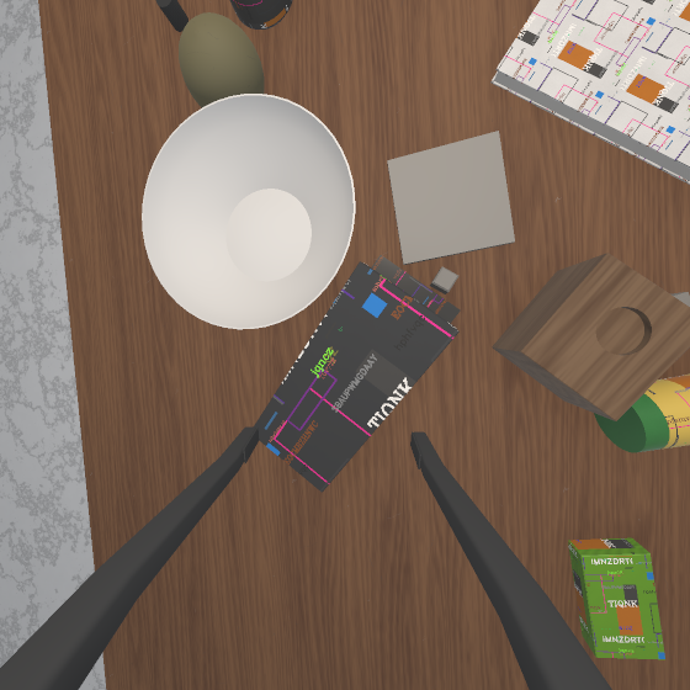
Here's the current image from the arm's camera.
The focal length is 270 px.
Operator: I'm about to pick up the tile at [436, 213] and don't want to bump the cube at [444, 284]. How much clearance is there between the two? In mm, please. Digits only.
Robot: 12
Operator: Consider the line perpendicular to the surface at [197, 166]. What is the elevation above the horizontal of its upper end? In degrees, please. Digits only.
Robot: 44
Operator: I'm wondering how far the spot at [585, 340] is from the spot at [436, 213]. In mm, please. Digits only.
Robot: 162
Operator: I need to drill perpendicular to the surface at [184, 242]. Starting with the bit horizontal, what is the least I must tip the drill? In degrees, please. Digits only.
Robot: 46
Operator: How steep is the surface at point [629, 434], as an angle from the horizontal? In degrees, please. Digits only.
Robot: 90
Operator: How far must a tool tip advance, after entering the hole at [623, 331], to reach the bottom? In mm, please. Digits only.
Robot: 5
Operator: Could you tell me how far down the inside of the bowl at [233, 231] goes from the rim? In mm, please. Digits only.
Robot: 52
